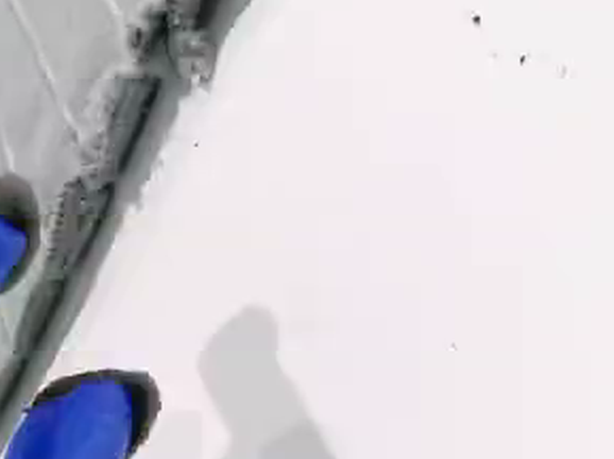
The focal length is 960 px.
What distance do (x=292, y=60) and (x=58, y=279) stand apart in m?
0.066

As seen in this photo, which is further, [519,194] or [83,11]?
[83,11]

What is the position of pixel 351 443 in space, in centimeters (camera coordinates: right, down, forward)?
(0.5, 2.5, 11.1)

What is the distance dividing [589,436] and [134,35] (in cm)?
9.3

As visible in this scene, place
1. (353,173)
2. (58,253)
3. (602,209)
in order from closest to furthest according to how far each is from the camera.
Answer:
(602,209), (353,173), (58,253)

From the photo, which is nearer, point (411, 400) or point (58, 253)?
point (411, 400)

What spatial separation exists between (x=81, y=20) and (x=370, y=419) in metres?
0.108

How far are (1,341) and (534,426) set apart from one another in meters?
0.119

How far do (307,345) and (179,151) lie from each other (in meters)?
0.046

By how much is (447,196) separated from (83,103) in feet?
0.285

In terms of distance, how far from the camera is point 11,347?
17.7cm

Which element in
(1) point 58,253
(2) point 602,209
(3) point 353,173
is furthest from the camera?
(1) point 58,253

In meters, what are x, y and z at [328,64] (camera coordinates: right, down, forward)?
(0.003, -0.021, 0.127)

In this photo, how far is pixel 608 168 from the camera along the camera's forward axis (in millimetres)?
93

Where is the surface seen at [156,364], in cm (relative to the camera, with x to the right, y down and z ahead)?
(-2.3, 2.1, 14.6)

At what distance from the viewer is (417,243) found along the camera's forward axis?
4.29 inches

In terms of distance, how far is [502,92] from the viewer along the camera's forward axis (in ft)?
0.342

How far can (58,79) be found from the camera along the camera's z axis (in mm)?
185

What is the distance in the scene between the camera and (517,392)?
95mm

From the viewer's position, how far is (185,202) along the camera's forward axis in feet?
0.485

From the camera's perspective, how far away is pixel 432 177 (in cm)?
10.9

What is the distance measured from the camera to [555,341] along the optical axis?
0.093 m

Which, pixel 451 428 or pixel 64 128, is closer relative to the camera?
pixel 451 428
